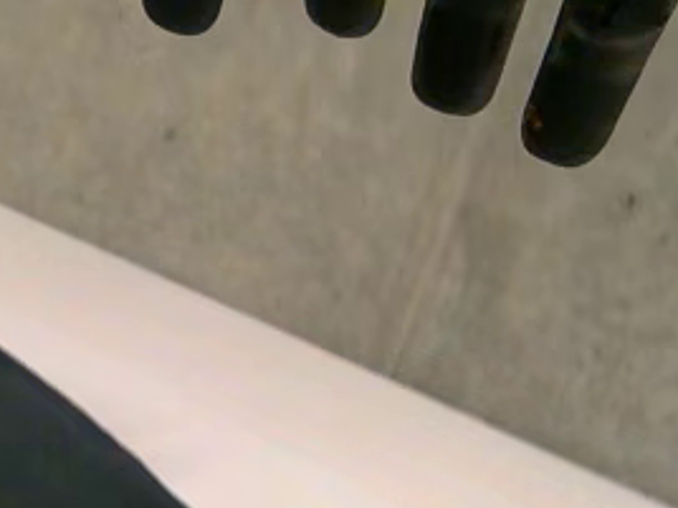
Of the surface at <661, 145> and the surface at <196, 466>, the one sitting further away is the surface at <661, 145>.
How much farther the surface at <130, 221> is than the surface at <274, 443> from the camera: 231mm.
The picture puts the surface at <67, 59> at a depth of 761mm.
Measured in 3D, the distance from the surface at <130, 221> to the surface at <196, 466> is 321mm.
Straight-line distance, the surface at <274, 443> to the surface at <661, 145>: 268mm.
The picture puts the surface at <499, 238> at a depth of 632mm.
